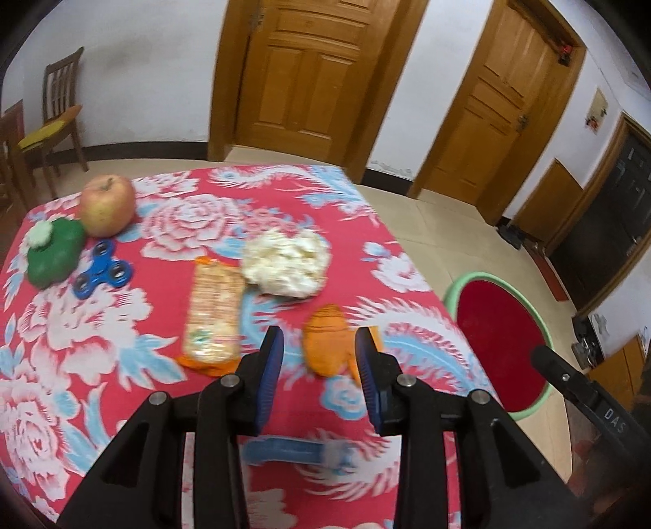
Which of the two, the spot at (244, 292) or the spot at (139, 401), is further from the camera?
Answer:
spot at (244, 292)
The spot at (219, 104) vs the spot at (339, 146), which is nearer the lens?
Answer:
spot at (219, 104)
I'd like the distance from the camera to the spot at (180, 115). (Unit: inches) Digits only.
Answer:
42.9
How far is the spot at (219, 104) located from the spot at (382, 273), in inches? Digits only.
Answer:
55.6
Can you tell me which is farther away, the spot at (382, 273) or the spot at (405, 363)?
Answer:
spot at (382, 273)
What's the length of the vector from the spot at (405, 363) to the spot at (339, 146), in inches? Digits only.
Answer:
64.3
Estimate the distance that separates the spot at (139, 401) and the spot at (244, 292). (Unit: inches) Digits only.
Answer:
5.1
